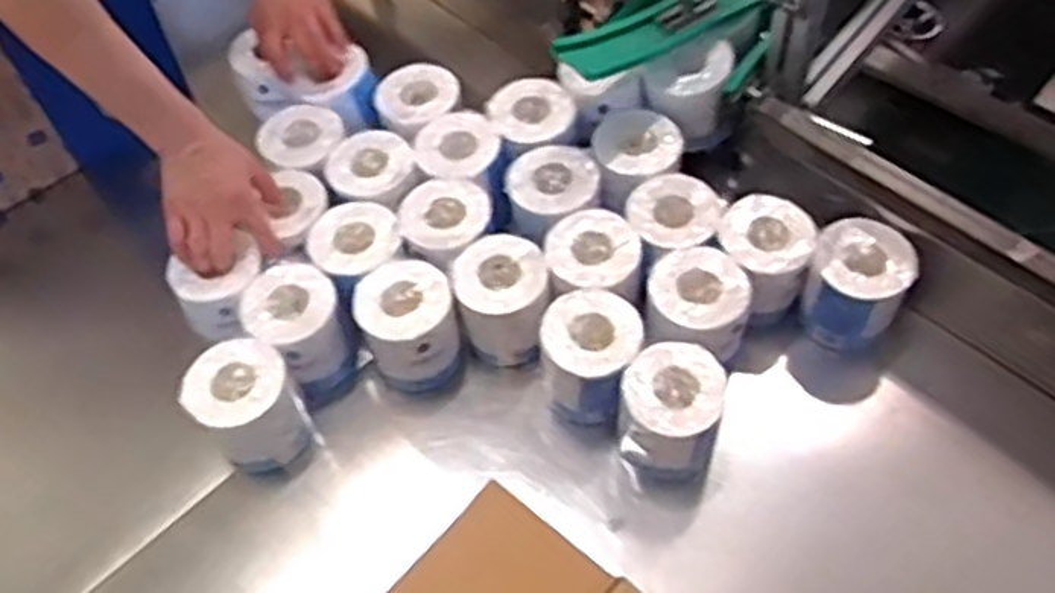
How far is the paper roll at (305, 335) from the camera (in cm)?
103.5
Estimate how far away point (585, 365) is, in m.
0.952
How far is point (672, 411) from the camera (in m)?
0.915
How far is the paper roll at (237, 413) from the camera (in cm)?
99.9
